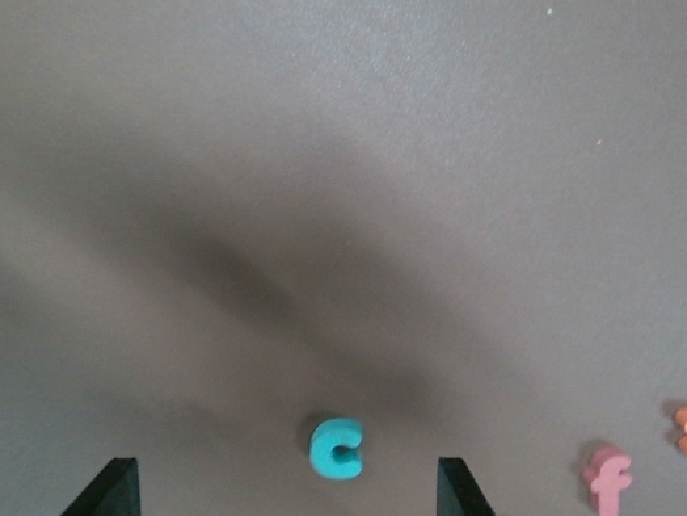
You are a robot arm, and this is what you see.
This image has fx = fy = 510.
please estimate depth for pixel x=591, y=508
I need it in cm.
That's 23cm.
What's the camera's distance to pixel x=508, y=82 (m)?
Maybe 0.18m.
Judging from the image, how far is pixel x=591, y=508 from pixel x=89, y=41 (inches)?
My estimate is 11in.
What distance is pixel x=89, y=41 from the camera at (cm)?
Around 17cm.
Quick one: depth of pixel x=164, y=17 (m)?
Approximately 0.17m.
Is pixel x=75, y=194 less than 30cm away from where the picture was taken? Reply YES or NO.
YES.
